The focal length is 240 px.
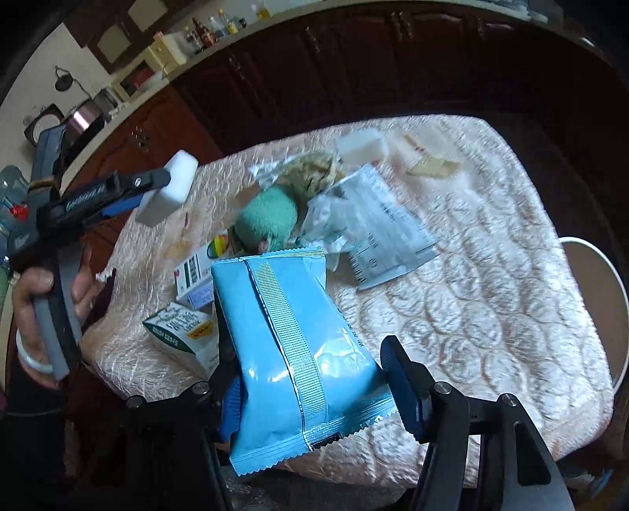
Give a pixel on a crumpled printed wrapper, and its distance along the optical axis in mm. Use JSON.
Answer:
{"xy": [374, 224], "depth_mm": 199}

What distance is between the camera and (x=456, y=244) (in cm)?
19.7

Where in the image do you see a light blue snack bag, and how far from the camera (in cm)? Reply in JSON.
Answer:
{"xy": [283, 338], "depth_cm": 10.2}

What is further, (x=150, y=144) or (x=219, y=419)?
(x=150, y=144)

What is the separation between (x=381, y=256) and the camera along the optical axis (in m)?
0.196

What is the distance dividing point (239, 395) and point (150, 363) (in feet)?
0.667

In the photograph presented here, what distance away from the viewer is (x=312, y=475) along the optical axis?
117mm

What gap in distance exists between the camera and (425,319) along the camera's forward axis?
7.04 inches

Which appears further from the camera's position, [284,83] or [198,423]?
[284,83]

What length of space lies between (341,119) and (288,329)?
1357 mm

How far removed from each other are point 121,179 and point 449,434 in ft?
0.747

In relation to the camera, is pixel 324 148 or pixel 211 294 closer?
pixel 211 294

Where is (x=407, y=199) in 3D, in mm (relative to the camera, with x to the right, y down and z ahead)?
(96, -83, 237)

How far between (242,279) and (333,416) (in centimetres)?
7.6

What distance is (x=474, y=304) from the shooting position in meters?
0.168

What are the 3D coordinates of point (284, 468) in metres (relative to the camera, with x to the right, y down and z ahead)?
(-0.022, 0.127, 0.124)

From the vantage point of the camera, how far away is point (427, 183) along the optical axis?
236 mm

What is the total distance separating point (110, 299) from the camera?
35.8cm

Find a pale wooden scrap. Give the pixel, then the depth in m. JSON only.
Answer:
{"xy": [433, 167], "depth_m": 0.243}

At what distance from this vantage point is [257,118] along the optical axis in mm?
1104
